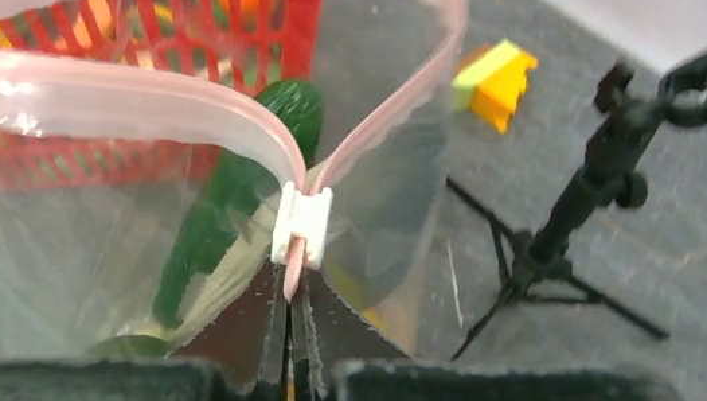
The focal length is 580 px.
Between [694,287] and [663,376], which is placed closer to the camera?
[663,376]

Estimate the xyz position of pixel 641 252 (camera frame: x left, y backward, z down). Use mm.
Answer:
(-219, -467, 39)

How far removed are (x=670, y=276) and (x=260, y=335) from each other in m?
0.447

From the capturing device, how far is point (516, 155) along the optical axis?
512 mm

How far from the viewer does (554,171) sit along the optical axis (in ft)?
1.657

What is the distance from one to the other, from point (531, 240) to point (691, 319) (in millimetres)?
152

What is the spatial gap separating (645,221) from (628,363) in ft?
0.407

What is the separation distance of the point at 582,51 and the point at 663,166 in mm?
144

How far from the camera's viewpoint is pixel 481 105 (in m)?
0.521

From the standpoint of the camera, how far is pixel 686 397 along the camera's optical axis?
1.337 ft

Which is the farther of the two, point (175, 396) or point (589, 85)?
point (589, 85)

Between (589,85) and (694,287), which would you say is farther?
(589,85)

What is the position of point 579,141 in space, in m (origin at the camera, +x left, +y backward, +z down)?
(-0.195, -0.525, -0.051)

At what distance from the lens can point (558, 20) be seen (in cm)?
61.5

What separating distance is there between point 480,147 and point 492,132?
2.2 centimetres

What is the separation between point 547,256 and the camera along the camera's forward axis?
365mm

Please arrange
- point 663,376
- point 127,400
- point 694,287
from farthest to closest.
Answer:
1. point 694,287
2. point 663,376
3. point 127,400

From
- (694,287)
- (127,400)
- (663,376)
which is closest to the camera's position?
(127,400)

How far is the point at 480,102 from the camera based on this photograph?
20.52 inches

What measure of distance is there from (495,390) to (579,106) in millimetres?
559

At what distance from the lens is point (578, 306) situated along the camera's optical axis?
43.7cm

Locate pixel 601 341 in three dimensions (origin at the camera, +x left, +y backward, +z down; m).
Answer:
(-0.172, -0.425, 0.098)

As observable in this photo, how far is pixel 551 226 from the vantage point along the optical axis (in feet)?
1.128
